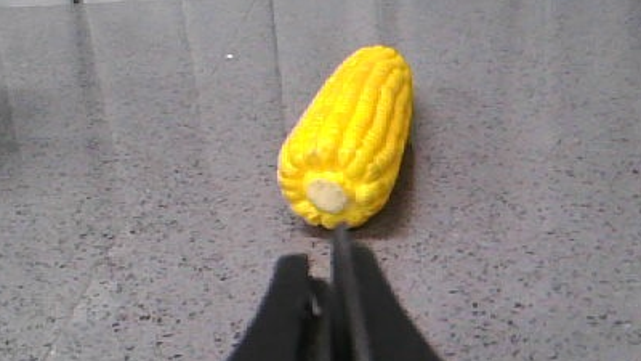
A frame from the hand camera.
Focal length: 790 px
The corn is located 206 mm from the end effector's fingertips.
